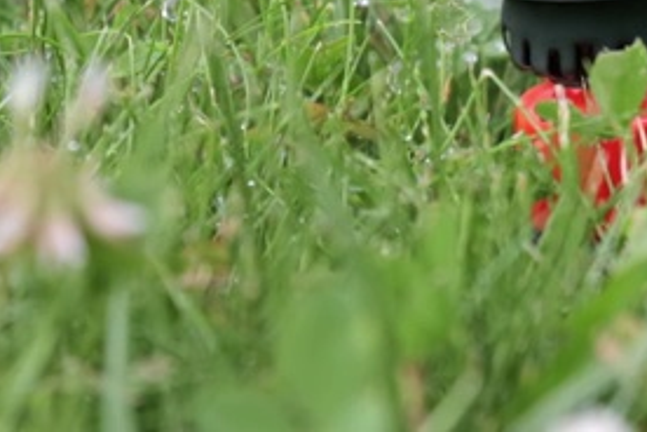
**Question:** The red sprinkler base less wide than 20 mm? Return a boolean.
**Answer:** False

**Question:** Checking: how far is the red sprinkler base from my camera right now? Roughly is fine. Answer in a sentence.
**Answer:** The depth at the red sprinkler base is 706 mm.

